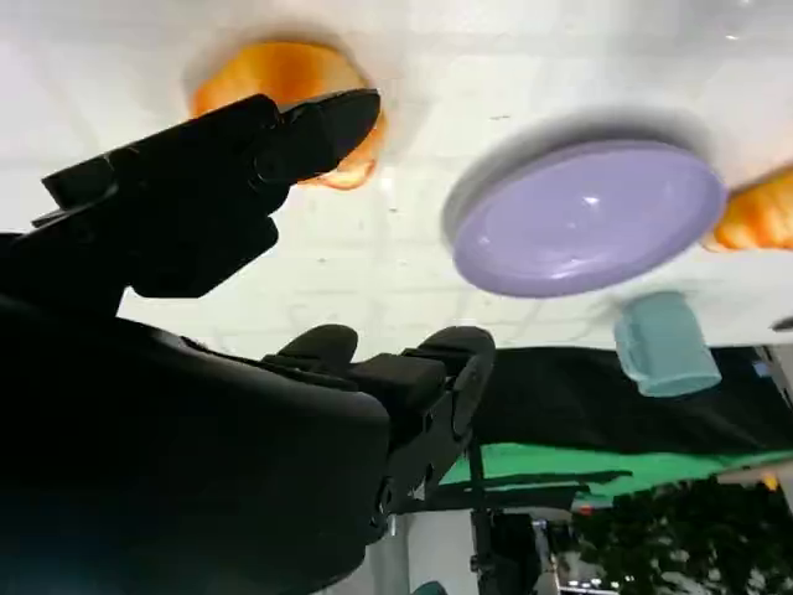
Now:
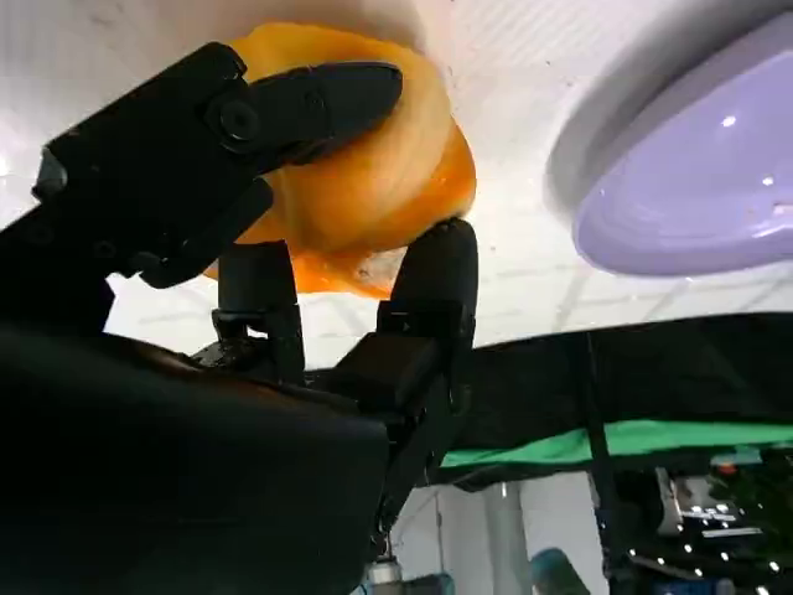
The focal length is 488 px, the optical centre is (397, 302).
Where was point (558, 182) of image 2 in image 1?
[448, 226]
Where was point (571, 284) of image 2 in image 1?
[458, 304]
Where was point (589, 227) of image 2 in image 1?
[464, 255]
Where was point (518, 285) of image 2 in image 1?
[421, 299]
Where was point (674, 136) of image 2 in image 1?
[509, 208]
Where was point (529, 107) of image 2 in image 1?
[434, 181]
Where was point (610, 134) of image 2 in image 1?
[476, 202]
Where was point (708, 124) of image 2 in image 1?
[525, 204]
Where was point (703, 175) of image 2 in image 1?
[528, 233]
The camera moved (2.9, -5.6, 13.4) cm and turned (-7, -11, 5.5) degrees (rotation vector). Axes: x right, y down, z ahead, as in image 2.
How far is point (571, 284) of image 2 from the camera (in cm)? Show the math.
Same point in image 1: (458, 304)
Lens distortion: small
With the camera's turn undone = (458, 304) rotated by (7, 11, -5.5) degrees = (555, 232)
Parallax in y = 232 - 284 = -52 px
Pixels from centre = 232 - 302 = -70 px
Depth = (focal length * move down - pixels from centre * move ahead) / parallax = (488 * (-5.6) - (-70) * 13.4) / (-52) = (-2732.8 - (-938)) / (-52) = -1794.8 / (-52) = 34.5 cm
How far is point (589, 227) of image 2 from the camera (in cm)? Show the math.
Same point in image 1: (464, 255)
Lens distortion: small
With the camera's turn undone = (464, 255) rotated by (7, 11, -5.5) degrees = (558, 179)
Parallax in y = 179 - 227 = -48 px
Pixels from centre = 179 - 302 = -123 px
Depth = (focal length * move down - pixels from centre * move ahead) / parallax = (488 * (-5.6) - (-123) * 13.4) / (-48) = (-2732.8 - (-1648.2)) / (-48) = -1084.6 / (-48) = 22.6 cm
